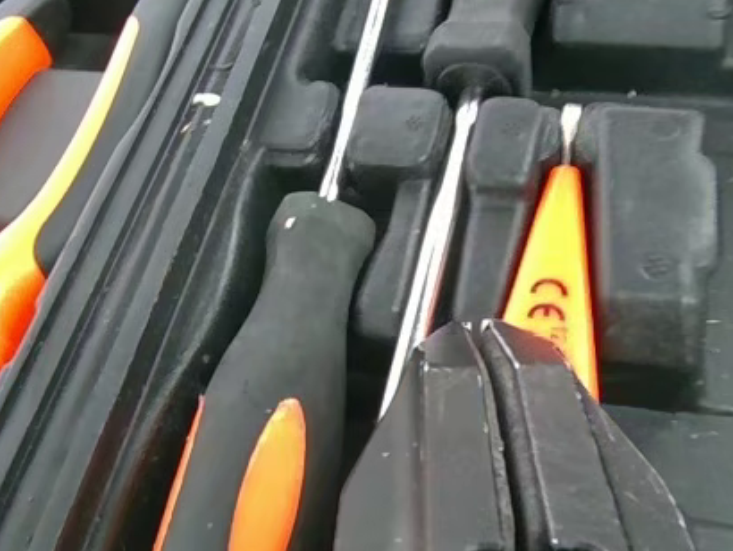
Tell me how far into the scene the surface at column 319, row 167 sits, measured from the camera.
(A) 0.078 meters
(B) 0.133 meters
=> B
Tell me how far into the scene the surface at column 623, row 43 sits, measured from the camera.
(A) 0.224 meters
(B) 0.089 meters
(C) 0.141 meters
(D) 0.056 meters
=> C
Tell me how far into the scene the surface at column 635, row 18 sits, measured from the camera.
(A) 0.084 meters
(B) 0.140 meters
=> B
Tell me how far into the scene the surface at column 519, row 414 sits, measured from the camera.
(A) 0.068 meters
(B) 0.017 meters
(C) 0.034 meters
(D) 0.009 meters
=> A
Tell me how far into the scene the surface at column 303, row 84 sits, measured from the camera.
(A) 0.143 meters
(B) 0.094 meters
=> A
Tell me how far into the scene the surface at column 669, row 15 sits, measured from the camera.
(A) 0.138 meters
(B) 0.247 meters
=> A
Please compute the straight-line distance between the surface at column 303, row 84 and the surface at column 519, row 414.
(A) 0.095 meters
(B) 0.062 meters
=> A
